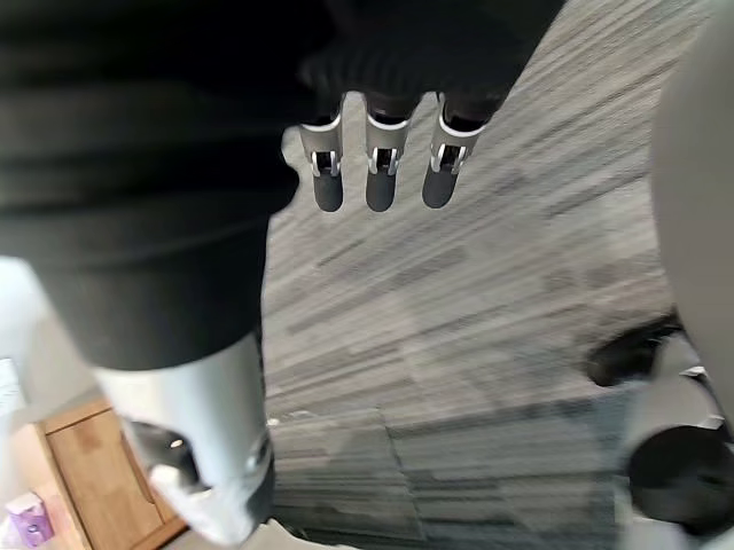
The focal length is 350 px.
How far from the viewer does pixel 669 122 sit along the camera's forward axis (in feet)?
0.467

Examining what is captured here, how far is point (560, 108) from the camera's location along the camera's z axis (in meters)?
0.506

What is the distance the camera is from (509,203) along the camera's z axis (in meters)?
0.558

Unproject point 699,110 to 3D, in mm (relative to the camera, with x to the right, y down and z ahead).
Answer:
(130, -67, 128)

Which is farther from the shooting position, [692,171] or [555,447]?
[555,447]

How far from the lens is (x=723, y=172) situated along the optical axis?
12.1cm

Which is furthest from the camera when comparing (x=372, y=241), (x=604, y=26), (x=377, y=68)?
(x=372, y=241)

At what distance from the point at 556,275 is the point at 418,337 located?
26.2cm

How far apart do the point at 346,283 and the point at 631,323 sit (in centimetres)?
50.1

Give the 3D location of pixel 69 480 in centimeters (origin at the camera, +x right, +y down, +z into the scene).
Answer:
(-65.4, 43.9, 77.4)

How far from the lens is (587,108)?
489mm

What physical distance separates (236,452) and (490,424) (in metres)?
0.631

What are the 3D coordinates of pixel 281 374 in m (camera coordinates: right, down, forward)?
(-0.202, 0.230, 0.918)

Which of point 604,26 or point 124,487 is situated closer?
point 604,26

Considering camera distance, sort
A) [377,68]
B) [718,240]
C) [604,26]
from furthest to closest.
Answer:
[604,26] → [718,240] → [377,68]

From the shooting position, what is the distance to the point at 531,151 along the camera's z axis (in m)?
0.532

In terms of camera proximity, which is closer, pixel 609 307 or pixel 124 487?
pixel 609 307

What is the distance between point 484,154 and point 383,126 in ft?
1.665

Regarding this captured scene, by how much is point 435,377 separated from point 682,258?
549 mm

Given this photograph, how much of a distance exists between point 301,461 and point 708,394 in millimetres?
844

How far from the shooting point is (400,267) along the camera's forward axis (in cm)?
68.2

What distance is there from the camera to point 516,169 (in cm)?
54.6

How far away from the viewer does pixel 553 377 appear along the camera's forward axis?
1.825ft
